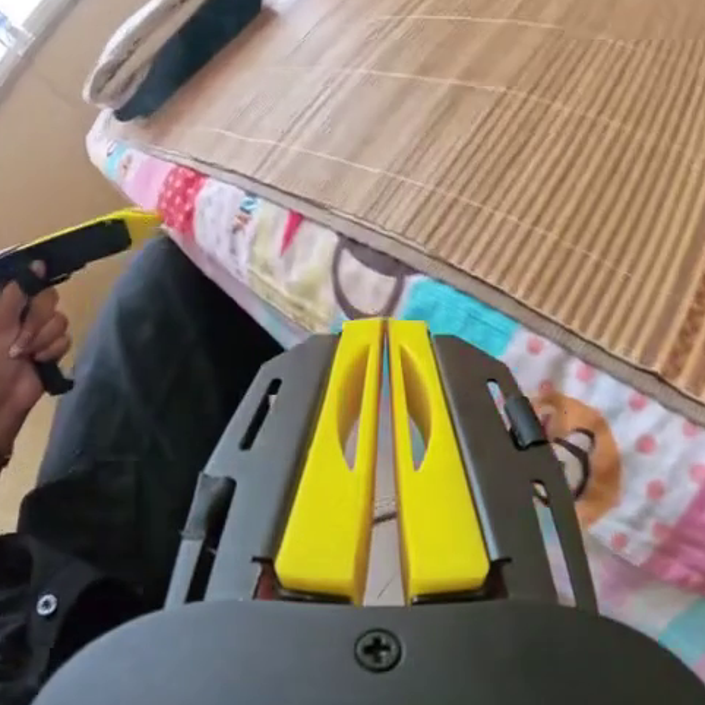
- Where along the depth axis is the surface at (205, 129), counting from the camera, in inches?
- approx. 17.2in
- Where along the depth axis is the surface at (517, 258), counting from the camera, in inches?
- approx. 7.6in
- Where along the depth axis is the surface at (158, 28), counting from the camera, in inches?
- approx. 19.3in
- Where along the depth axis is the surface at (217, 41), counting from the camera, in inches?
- approx. 21.3in
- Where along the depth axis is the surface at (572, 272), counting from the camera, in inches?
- approx. 6.9in
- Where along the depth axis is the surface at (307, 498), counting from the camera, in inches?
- approx. 2.8in
